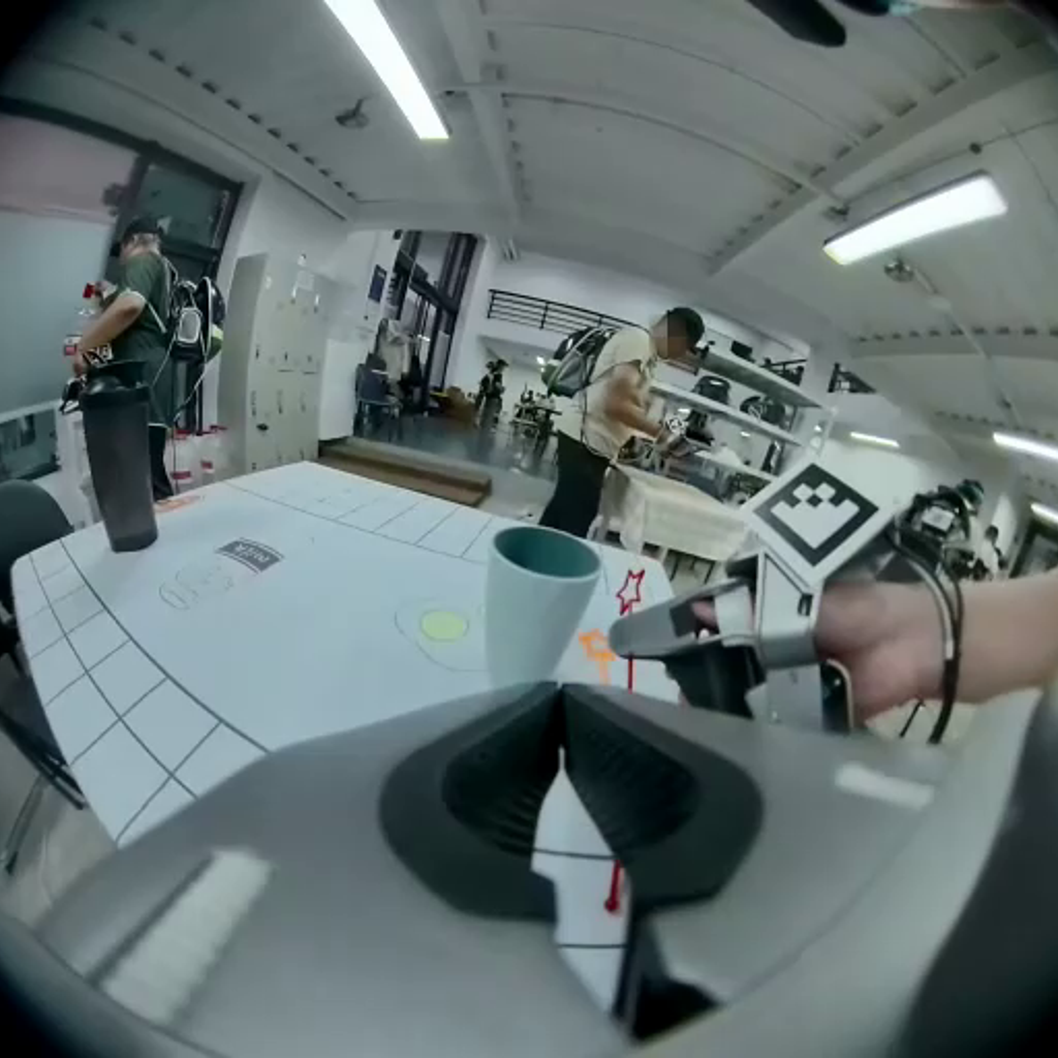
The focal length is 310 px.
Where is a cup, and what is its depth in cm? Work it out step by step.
Location: (519, 645)
Endpoints: (486, 605), (587, 605)
Size in pixels = 587 − 486 = 101 px
Physical size ≈ 6.8 cm
Depth = focal length × physical size / size in pixels = 310 × 6.8 / 101 = 20.9 cm
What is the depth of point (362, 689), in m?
0.20
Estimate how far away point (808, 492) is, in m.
0.14
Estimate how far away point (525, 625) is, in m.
0.20
